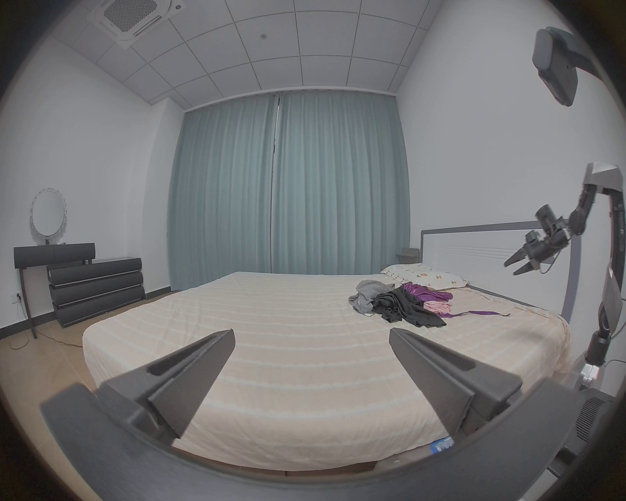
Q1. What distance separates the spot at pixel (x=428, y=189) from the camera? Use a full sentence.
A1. The spot at pixel (x=428, y=189) is at a depth of 58.0 inches.

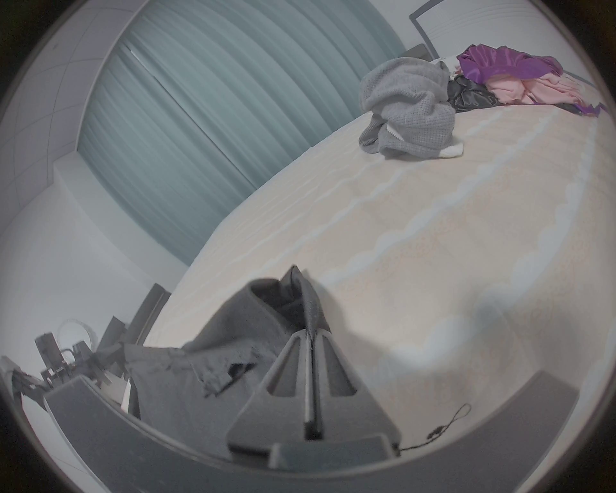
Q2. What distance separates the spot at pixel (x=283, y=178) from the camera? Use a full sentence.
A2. The spot at pixel (x=283, y=178) is at a depth of 26.1 inches.

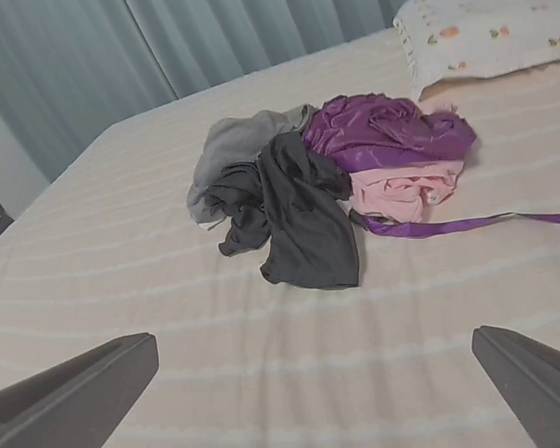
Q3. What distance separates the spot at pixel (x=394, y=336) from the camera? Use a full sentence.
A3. The spot at pixel (x=394, y=336) is at a depth of 13.8 inches.

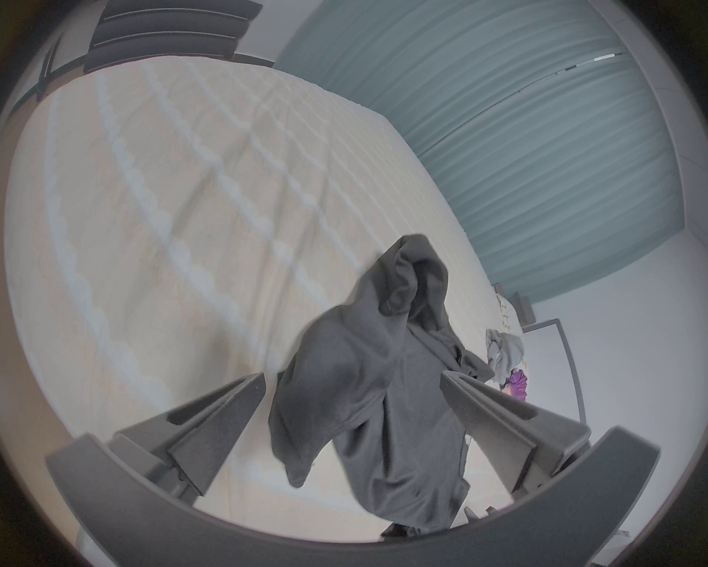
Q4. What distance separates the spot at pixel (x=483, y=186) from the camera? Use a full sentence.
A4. The spot at pixel (x=483, y=186) is at a depth of 44.9 inches.

